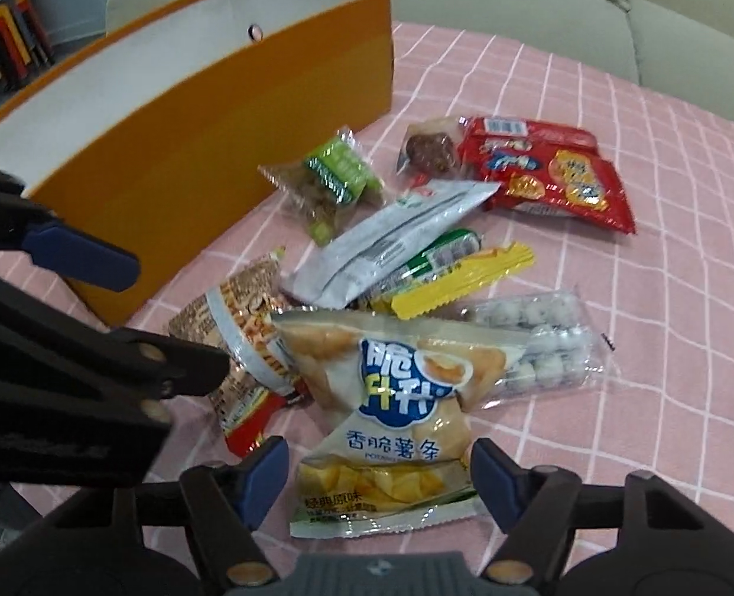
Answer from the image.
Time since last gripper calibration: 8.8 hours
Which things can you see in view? I can see a bag of potato sticks, red, green, yellow, brown and silvery snack packs, a clear pack of pale round pieces, an orange box and black gripper parts.
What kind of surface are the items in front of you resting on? They are on a pink cloth with a grid of white lines.
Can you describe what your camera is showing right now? My camera shows a gripper in front of an assortment of packaged snacks spread over a checked cloth, with part of an orange box behind them on the left.
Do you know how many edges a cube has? A cube has 12 edges.
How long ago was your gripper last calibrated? 8.8 hours ago
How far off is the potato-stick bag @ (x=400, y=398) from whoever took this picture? 6 inches.
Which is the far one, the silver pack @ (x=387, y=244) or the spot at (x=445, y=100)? The spot at (x=445, y=100).
